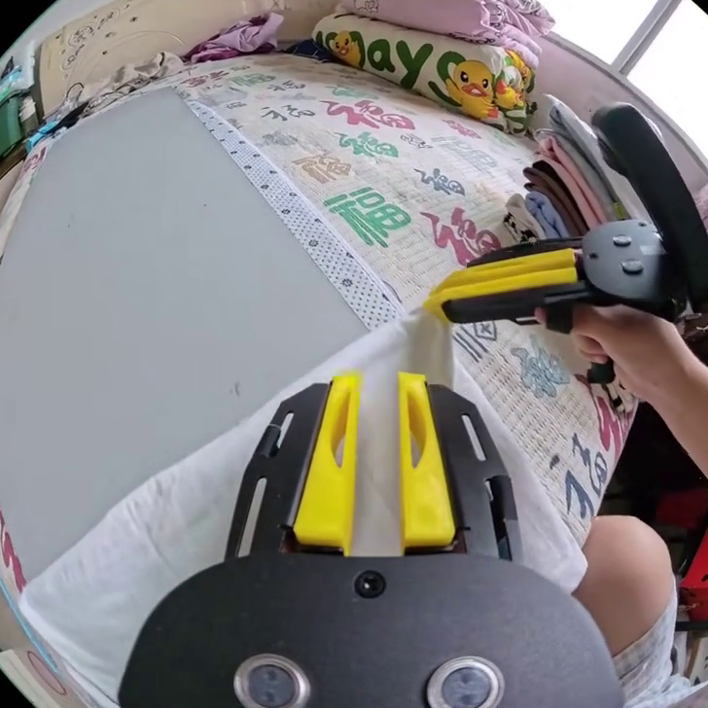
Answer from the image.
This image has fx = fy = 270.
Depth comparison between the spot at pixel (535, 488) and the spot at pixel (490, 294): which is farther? The spot at pixel (535, 488) is more distant.
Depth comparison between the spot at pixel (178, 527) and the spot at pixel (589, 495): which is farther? The spot at pixel (589, 495) is more distant.
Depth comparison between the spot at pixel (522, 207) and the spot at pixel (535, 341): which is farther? The spot at pixel (522, 207) is more distant.
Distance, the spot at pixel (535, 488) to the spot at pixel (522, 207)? roughly 38.3 cm
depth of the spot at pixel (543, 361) Looks like 26.9 cm.
